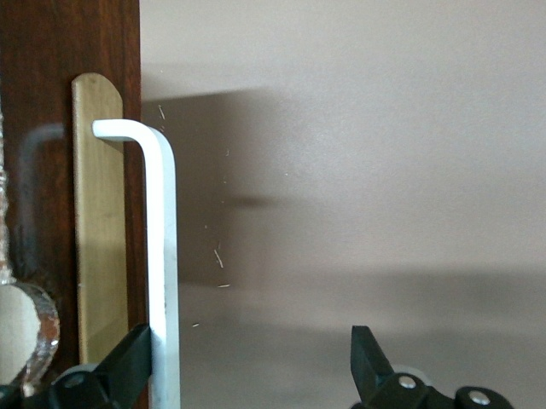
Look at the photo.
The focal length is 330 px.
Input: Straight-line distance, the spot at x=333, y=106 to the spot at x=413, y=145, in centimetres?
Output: 6.9 centimeters
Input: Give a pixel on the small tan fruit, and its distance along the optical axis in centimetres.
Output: I'd need a view that shows the small tan fruit, and this one doesn't.
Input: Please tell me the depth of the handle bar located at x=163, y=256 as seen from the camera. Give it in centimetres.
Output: 13.2 centimeters
